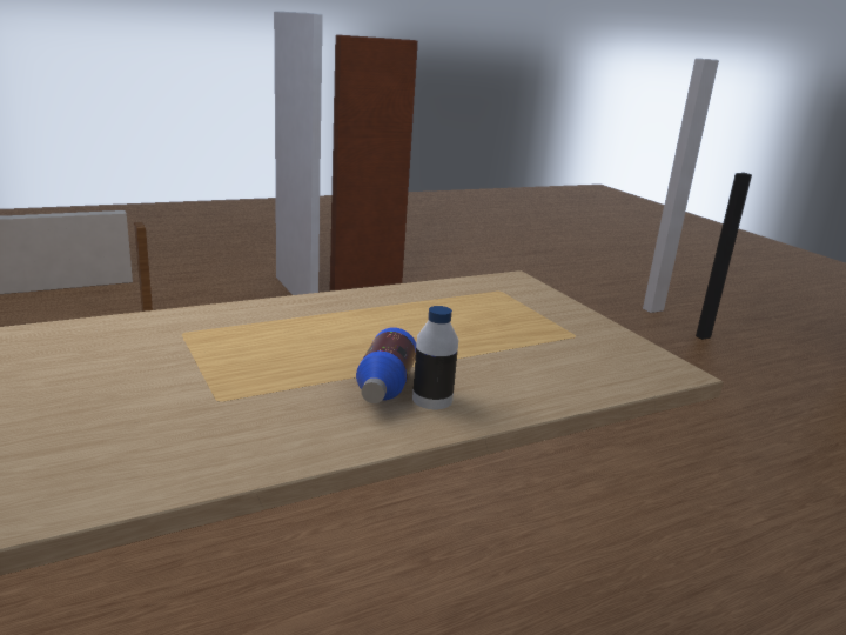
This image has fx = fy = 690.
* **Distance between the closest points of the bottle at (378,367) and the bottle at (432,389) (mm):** 8
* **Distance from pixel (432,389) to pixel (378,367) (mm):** 77
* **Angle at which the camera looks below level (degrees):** 22
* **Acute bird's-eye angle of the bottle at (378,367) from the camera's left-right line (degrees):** 80
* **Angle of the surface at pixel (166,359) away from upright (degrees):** 90
